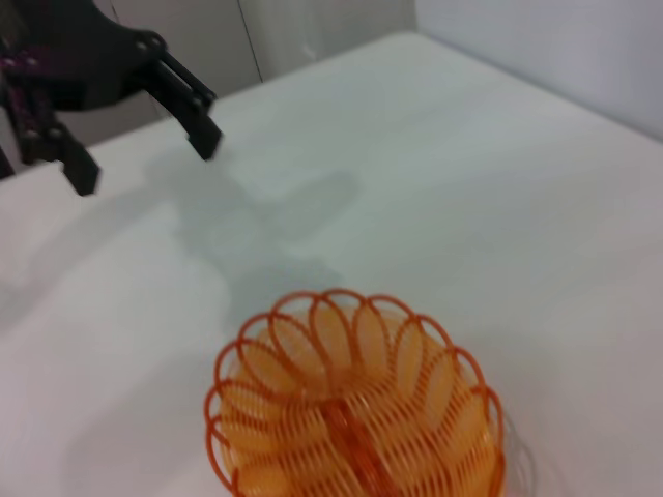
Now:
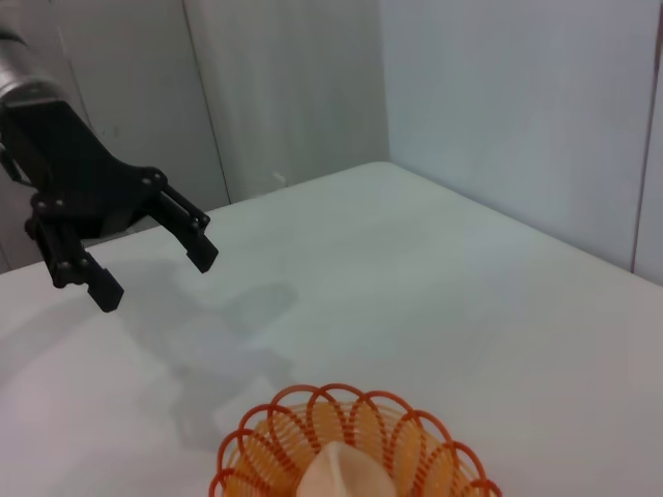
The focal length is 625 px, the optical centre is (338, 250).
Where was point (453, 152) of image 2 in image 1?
[484, 17]
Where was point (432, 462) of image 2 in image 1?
[433, 367]
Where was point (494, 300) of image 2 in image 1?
[521, 186]
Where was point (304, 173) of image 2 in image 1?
[334, 49]
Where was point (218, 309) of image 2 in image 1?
[232, 207]
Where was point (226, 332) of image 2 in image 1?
[240, 232]
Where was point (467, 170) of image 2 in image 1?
[500, 37]
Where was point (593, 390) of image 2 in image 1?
[620, 281]
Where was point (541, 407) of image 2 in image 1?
[562, 301]
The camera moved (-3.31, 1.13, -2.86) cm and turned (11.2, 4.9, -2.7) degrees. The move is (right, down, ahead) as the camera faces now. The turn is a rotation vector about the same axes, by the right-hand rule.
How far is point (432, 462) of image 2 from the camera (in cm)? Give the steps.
In image 1: (433, 367)
Lens distortion: small
With the camera's turn undone = (433, 367) rotated by (-11.2, -4.9, 2.7) degrees = (374, 502)
Shift in x = 374 − 432 = -58 px
Pixels from centre = 374 − 338 = 36 px
Depth = (focal length × move right − pixels from centre × move ahead) ÷ shift = (625 × (-3.31) − 36 × (-2.86)) ÷ (-58) = (-2068.75 − (-102.96)) ÷ (-58) = -1965.79 ÷ (-58) = 33.9 cm
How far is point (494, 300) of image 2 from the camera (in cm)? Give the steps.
In image 1: (521, 186)
Lens distortion: small
With the camera's turn undone = (521, 186) rotated by (-11.2, -4.9, 2.7) degrees = (464, 316)
Shift in x = 464 − 494 = -30 px
Pixels from centre = 464 − 338 = 126 px
Depth = (focal length × move right − pixels from centre × move ahead) ÷ shift = (625 × (-3.31) − 126 × (-2.86)) ÷ (-30) = (-2068.75 − (-360.36)) ÷ (-30) = -1708.39 ÷ (-30) = 56.9 cm
